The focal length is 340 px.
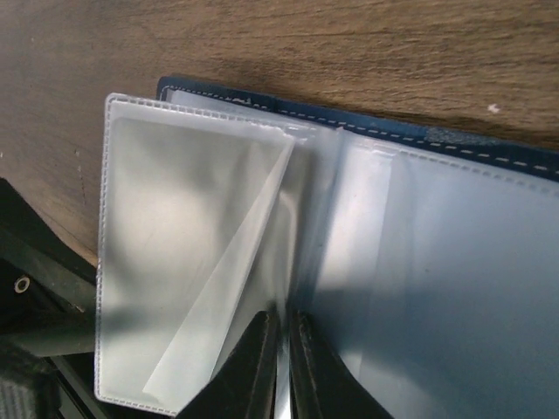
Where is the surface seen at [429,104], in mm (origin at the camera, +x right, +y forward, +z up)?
(34, 75, 23)

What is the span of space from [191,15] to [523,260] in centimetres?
12.4

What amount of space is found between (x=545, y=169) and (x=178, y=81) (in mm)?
112

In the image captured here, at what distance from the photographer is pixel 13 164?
0.254 metres

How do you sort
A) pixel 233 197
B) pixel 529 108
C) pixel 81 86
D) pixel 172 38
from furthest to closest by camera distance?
pixel 81 86 > pixel 172 38 > pixel 233 197 > pixel 529 108

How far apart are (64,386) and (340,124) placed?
249mm

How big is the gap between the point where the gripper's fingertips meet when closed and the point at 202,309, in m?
0.024

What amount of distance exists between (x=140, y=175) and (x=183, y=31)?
0.218 ft

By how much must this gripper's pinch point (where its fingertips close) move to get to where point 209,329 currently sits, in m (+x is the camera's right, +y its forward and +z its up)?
(-0.021, 0.002, 0.000)

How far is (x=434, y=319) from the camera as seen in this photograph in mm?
71

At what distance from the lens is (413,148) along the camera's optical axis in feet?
0.237

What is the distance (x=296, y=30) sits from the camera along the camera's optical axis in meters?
0.095

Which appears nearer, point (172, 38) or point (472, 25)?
point (472, 25)

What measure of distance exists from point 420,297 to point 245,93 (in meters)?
0.075

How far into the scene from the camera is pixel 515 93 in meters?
0.066

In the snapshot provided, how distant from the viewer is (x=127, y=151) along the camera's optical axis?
88mm

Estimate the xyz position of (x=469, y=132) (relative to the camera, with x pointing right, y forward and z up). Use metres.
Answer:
(0.040, 0.070, 0.016)

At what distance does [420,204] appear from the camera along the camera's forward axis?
71 mm

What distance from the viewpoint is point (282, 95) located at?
9.9 cm

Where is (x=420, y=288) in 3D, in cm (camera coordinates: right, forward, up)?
(3.0, 7.2, -1.7)

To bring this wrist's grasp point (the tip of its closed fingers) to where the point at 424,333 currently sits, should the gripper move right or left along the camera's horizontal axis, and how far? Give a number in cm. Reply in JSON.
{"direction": "right", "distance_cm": 3.0}

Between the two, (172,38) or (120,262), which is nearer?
(120,262)

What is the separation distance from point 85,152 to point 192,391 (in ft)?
0.454

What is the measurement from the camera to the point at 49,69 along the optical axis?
0.200m

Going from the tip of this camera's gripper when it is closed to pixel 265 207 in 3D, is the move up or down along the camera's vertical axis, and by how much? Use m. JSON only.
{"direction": "up", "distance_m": 0.035}

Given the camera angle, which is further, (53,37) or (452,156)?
(53,37)

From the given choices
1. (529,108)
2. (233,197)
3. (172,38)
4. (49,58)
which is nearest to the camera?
(529,108)
